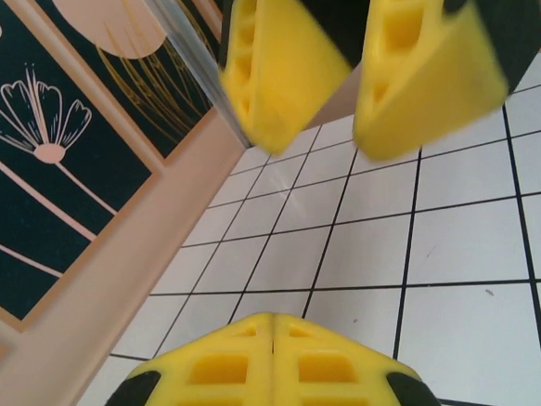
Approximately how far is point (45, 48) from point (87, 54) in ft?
0.22

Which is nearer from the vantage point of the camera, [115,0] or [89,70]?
[89,70]

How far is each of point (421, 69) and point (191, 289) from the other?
49.2cm

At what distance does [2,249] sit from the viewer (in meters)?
0.47

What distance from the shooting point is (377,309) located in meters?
0.34

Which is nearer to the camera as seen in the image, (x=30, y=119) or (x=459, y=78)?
(x=459, y=78)

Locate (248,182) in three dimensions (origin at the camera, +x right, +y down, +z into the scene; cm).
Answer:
(-4.2, -3.9, 69.6)

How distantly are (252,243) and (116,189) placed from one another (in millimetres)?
258

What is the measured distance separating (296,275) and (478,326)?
19.9cm

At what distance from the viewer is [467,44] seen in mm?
80

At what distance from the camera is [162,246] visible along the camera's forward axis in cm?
65.2

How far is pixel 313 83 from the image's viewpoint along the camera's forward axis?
0.468 ft

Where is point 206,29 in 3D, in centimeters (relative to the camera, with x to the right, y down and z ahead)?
(-13.4, -36.4, 76.1)

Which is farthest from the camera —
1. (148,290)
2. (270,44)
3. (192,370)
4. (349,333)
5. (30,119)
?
(148,290)

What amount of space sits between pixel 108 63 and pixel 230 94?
0.61 meters

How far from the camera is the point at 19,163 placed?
0.50 meters

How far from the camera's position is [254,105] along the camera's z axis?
0.12 meters

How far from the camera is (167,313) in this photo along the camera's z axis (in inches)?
20.11

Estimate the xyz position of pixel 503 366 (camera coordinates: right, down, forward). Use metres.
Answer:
(0.160, 0.112, 0.252)

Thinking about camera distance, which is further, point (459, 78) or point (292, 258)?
point (292, 258)

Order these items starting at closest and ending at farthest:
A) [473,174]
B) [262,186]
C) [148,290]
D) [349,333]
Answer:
[349,333], [473,174], [148,290], [262,186]

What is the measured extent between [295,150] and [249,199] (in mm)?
133

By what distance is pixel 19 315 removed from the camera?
0.47 meters
